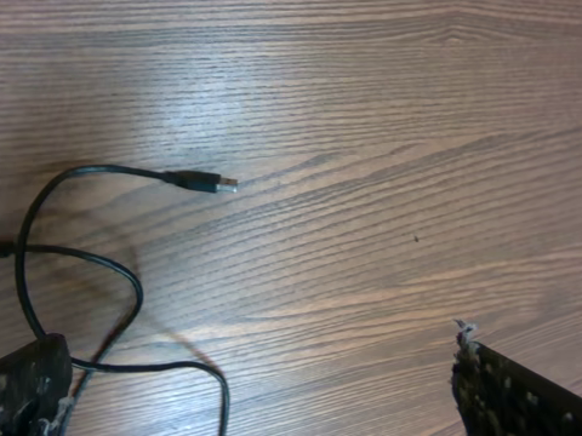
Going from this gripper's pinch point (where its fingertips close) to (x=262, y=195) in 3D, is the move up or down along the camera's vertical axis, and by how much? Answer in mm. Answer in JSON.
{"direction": "up", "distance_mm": 51}

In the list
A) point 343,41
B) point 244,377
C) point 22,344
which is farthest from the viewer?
point 244,377

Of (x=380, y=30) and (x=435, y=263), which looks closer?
(x=380, y=30)

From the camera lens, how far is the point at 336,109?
30.3cm

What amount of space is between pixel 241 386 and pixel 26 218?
0.670 ft

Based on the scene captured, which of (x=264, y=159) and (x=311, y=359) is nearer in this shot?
(x=264, y=159)

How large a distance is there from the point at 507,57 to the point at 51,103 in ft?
1.187

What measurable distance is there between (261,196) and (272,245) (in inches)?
1.54

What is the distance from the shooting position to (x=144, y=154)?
261mm

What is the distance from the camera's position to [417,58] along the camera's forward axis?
320 mm

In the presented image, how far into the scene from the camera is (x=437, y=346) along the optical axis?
0.384 metres

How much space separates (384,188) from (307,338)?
14.1cm

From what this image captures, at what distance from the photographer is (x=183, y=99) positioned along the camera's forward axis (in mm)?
263

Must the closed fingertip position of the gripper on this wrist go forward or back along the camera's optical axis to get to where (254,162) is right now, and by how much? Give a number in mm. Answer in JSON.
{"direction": "forward", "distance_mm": 193}

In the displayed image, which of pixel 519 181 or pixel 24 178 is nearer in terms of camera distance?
pixel 24 178

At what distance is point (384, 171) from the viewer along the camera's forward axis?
1.077 feet

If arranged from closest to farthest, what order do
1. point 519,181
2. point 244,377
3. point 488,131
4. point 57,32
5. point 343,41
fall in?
1. point 57,32
2. point 343,41
3. point 244,377
4. point 488,131
5. point 519,181

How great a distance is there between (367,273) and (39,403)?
28.7 centimetres

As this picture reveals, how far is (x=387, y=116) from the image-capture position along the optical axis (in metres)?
0.320

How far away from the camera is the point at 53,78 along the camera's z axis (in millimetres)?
234

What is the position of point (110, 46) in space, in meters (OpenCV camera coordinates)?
(-0.114, -0.109, 0.242)

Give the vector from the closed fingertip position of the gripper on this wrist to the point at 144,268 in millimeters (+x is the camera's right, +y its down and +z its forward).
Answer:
(-97, 2, 179)

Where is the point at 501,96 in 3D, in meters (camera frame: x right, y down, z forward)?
(0.184, -0.107, 0.356)

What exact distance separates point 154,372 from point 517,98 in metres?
0.384

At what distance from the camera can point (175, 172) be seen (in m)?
0.270

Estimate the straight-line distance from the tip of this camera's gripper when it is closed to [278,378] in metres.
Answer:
0.255

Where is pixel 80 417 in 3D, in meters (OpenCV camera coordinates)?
(-0.154, 0.146, 0.277)
